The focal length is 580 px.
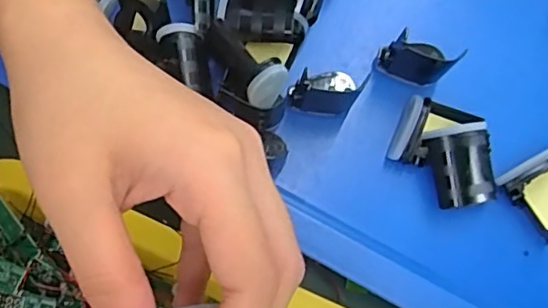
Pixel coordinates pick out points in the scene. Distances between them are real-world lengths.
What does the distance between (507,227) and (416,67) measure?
9.6 cm

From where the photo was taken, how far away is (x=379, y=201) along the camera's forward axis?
315 mm

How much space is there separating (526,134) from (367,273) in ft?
0.491

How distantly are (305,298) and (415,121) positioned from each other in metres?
0.107

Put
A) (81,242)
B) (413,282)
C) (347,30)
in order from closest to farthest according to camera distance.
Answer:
(81,242), (413,282), (347,30)

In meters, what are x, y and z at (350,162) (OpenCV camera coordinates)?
(0.041, 0.004, 0.317)

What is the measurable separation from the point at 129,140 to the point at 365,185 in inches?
7.01

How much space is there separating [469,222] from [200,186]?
20.1 cm

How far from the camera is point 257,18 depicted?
1.003ft

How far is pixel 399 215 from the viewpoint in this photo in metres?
0.314

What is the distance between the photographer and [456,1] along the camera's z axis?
34.5cm

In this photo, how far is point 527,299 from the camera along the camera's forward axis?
308mm

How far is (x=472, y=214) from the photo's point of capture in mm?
316

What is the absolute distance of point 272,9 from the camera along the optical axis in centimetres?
30.8

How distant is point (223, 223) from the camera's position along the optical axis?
0.160 metres

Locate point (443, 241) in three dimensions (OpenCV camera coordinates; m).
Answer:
(0.088, 0.046, 0.313)

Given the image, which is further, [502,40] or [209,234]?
[502,40]

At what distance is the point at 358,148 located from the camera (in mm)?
318

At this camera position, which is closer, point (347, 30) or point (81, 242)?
point (81, 242)

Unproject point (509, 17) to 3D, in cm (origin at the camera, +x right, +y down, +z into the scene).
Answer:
(13.7, -8.0, 34.8)

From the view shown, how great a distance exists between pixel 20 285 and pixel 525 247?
0.825 feet

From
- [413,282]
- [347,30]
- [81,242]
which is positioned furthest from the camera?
[347,30]
